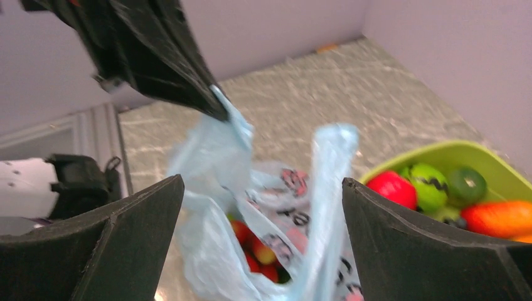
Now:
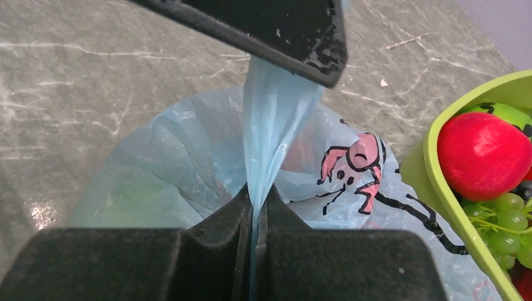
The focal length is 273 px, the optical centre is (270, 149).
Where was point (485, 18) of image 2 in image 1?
[452, 99]
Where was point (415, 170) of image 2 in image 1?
hidden
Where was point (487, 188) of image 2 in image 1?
hidden
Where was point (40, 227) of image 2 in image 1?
hidden
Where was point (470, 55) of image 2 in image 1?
[437, 128]
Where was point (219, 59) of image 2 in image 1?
[254, 147]
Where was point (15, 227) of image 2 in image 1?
hidden
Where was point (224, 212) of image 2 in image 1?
on the gripper
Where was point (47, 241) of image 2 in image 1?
on the gripper
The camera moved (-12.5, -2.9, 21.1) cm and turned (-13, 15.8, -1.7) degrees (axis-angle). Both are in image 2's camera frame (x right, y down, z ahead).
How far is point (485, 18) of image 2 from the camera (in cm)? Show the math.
In image 1: (452, 99)
Lens distortion: small
With the camera's turn undone = (452, 99) rotated by (13, -15.8, 1.7) degrees = (368, 46)
Parallax in x = 368 - 485 = -117 px
Pixels from centre = 368 - 270 = 98 px
Depth = (focal length × move right - pixels from centre × move ahead) / parallax = (273 × (-12.5) - 98 × 21.1) / (-117) = (-3412.5 - 2067.8) / (-117) = -5480.3 / (-117) = 46.8 cm
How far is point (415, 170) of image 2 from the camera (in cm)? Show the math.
In image 1: hidden, so can't triangulate
Depth by eye ≈ 25.5 cm
